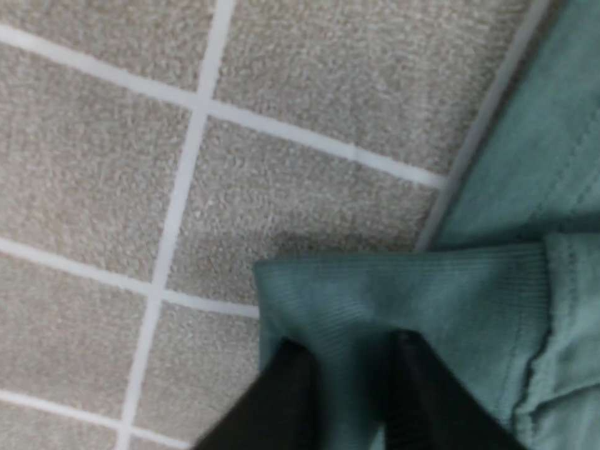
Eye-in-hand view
Operator: Depth to point x=100, y=268, please.
Robot: ~12.1 centimetres
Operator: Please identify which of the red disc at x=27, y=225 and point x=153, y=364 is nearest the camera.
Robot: not in frame
Operator: Give me the range from the camera to point x=142, y=327.
Robot: ~12.7 centimetres
Operator: Give the pixel coordinates of a ribbed cuff.
Robot: x=400, y=282
